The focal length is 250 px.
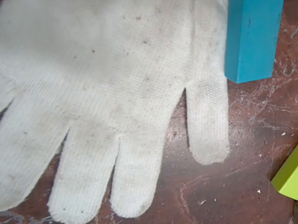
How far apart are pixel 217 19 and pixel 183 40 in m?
0.02

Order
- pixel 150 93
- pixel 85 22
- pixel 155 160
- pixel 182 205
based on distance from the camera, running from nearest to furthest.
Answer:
1. pixel 85 22
2. pixel 150 93
3. pixel 155 160
4. pixel 182 205

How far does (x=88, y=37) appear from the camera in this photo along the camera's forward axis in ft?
0.44

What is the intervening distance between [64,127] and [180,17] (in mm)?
87

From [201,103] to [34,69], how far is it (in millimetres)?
92

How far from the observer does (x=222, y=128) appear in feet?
0.57

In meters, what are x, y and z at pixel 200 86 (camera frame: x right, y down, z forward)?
(0.034, -0.015, 0.157)

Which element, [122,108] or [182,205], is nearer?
[122,108]

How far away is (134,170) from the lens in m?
0.18

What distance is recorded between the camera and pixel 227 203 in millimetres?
214

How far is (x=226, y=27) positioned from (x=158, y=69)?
0.05 meters

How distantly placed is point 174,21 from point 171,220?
0.15m

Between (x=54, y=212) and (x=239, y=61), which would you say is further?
(x=54, y=212)

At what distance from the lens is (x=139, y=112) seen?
0.525 ft

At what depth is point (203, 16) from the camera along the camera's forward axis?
0.447 ft

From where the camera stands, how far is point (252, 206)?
22.2 centimetres

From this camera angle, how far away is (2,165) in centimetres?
16.4

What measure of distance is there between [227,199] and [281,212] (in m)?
0.07

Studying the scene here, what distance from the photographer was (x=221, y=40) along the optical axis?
147 mm

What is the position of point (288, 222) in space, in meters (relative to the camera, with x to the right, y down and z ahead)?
(0.151, 0.113, 0.242)

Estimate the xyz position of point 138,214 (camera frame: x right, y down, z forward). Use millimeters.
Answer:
(-6, 73, 195)

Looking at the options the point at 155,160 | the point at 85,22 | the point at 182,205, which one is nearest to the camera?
the point at 85,22
